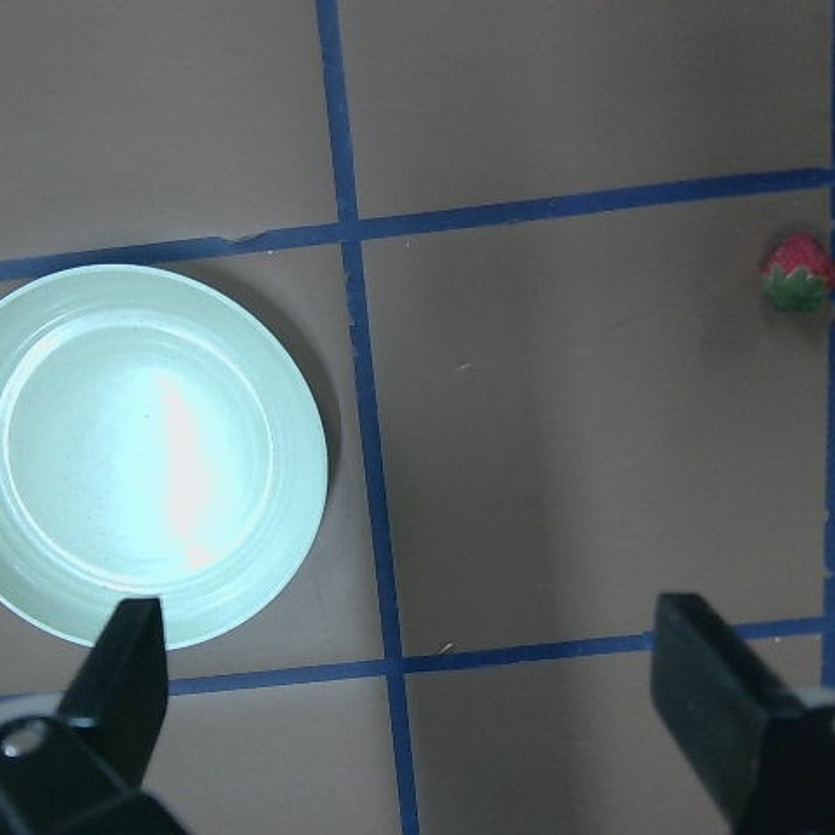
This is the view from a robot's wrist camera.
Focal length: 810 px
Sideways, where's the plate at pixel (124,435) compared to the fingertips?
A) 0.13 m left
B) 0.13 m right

A

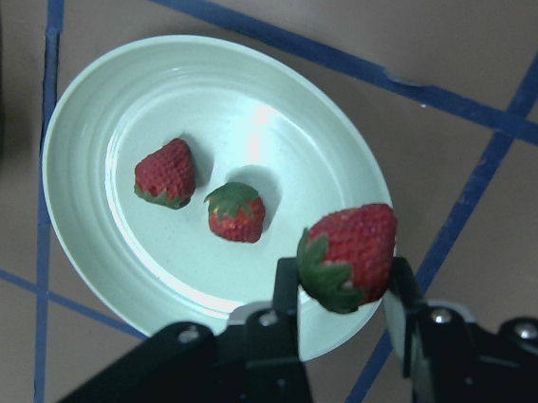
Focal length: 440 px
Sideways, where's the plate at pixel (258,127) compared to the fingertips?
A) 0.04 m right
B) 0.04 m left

B

